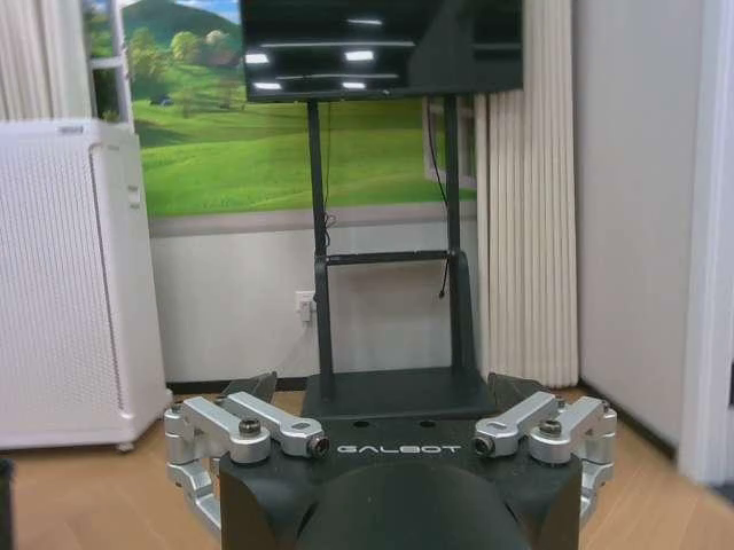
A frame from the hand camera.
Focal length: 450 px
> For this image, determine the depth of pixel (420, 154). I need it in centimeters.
Pixel (420, 154) lies at roughly 180.7 centimeters from the camera.
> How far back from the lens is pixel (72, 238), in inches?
Pixel (72, 238) is at a depth of 53.0 inches.
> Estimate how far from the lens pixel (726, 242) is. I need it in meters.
Seen from the camera, pixel (726, 242) lies at a depth of 1.094 meters.
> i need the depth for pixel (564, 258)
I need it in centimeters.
Pixel (564, 258) is at a depth of 170.8 centimeters.
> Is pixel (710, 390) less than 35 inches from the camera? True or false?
False
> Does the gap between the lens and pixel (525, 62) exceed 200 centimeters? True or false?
False
